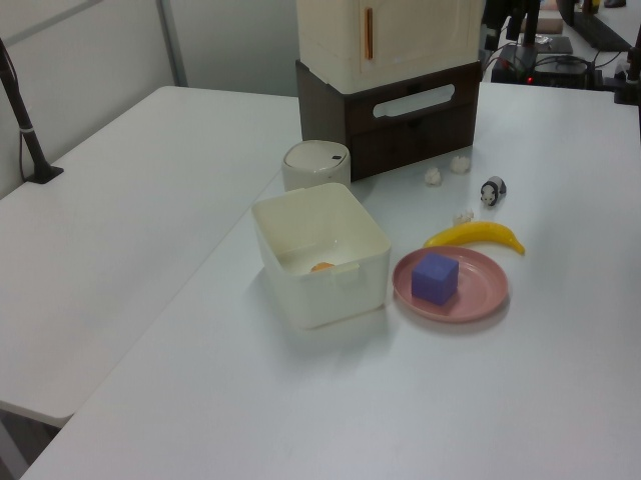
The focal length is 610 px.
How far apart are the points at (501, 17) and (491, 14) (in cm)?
1.9
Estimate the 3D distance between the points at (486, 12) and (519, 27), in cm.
12.4
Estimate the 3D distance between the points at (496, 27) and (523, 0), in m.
0.080
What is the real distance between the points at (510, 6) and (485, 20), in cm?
4.9
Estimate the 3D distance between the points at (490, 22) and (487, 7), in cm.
2.4
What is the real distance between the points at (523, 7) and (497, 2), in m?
0.100
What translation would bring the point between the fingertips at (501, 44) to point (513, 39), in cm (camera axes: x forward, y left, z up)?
2.7, -3.0, 1.8
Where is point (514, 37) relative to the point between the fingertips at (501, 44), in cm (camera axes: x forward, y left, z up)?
2.4, -3.1, 2.0
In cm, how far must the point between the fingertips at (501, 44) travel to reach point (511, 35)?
4.4
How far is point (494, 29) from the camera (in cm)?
101.6
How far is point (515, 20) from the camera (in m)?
1.088
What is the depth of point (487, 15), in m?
1.003
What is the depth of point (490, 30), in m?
1.022
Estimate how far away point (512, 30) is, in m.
1.099
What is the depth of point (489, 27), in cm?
101.8
